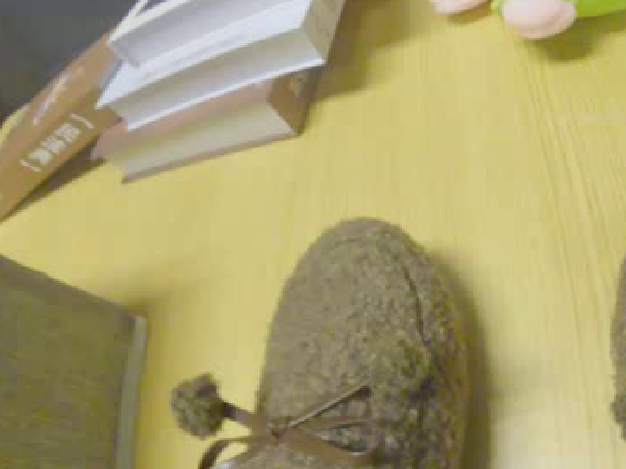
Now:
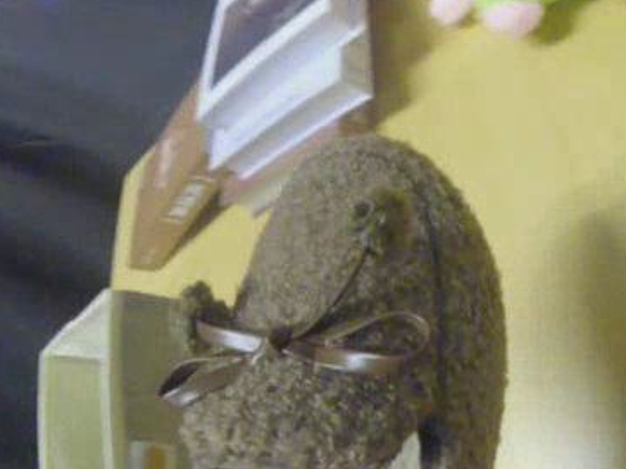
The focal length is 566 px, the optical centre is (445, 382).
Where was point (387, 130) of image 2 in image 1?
[326, 114]
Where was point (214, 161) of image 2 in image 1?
[104, 99]
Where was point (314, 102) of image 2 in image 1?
[253, 50]
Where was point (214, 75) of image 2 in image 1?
[151, 0]
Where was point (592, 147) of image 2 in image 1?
[584, 182]
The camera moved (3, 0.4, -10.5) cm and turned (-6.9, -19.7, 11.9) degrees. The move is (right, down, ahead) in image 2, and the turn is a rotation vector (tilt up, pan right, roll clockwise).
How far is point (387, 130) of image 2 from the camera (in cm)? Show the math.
Match in image 1: (326, 114)
Lens distortion: too large to triangulate
Estimated depth ≈ 42.4 cm
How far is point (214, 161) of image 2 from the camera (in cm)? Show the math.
Match in image 1: (104, 99)
Lens distortion: too large to triangulate
Estimated depth ≈ 44.3 cm
